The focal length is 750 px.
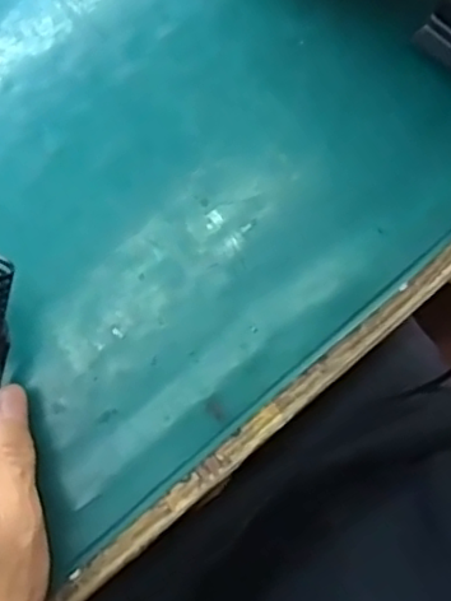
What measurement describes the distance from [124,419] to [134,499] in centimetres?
3.9

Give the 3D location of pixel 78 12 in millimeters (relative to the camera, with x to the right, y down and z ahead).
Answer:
(-82, -161, 397)

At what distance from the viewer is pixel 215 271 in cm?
38.6

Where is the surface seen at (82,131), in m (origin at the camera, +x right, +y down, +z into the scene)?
(-0.076, -0.090, 0.385)

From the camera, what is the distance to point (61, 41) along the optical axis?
15.45 inches

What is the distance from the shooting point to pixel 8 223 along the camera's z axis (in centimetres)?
37.9

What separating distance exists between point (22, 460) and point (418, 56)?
289 mm

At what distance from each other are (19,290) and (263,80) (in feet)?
0.565

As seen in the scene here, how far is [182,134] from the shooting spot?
1.294 ft

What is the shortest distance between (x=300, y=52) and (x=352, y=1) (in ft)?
0.131

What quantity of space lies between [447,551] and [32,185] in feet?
0.852

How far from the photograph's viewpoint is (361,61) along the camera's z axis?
0.405 meters

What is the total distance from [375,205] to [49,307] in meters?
0.178

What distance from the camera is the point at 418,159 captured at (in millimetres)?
404

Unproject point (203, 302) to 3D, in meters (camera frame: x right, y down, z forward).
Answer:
(-0.012, 0.000, 0.384)

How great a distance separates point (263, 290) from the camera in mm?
388

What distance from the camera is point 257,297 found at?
38.7 cm

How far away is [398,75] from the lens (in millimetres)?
407
